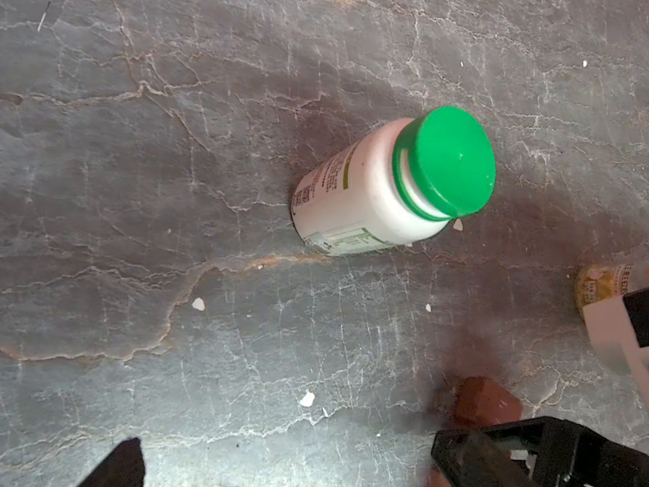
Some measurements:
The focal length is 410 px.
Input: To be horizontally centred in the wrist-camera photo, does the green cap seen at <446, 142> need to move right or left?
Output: left
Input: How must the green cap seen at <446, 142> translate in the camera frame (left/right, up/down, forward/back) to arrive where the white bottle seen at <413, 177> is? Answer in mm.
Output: left by 13 millimetres, down by 13 millimetres and back by 3 millimetres
